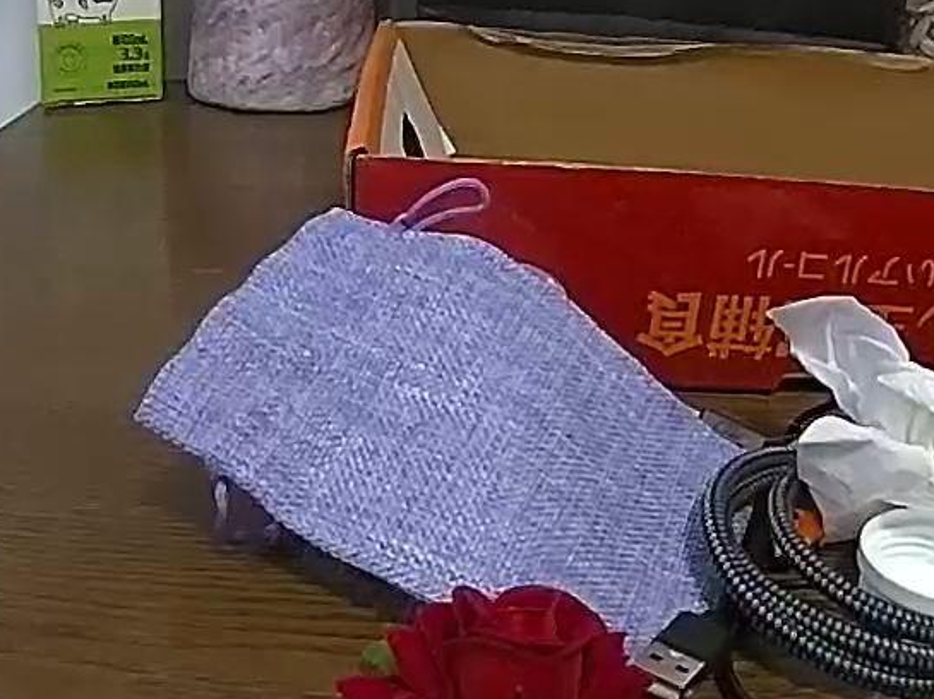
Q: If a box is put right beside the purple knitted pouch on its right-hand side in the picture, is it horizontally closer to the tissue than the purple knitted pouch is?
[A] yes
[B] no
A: [A] yes
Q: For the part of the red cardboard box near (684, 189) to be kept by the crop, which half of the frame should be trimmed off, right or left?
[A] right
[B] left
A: [B] left
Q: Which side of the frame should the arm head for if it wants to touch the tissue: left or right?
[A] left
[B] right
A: [B] right
